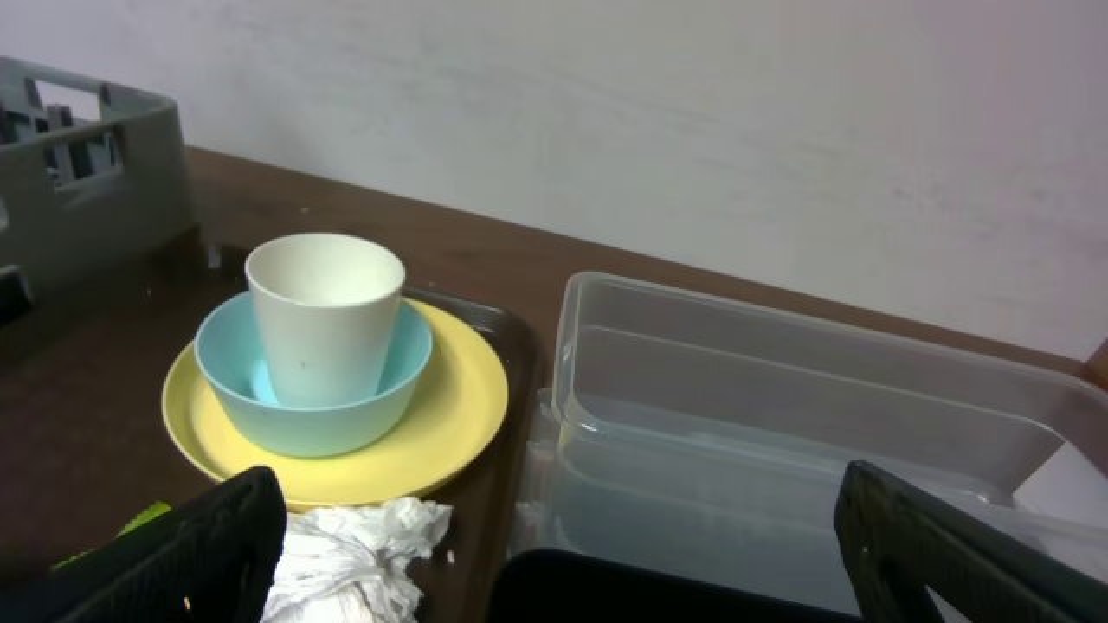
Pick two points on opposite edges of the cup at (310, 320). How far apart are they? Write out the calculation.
True span ≈ 6.4 cm
Edges: (257, 320), (393, 320)
Apparent span = 393 - 257 = 136 px
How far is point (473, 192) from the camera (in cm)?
60.5
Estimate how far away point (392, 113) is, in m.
0.574
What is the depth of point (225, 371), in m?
0.296
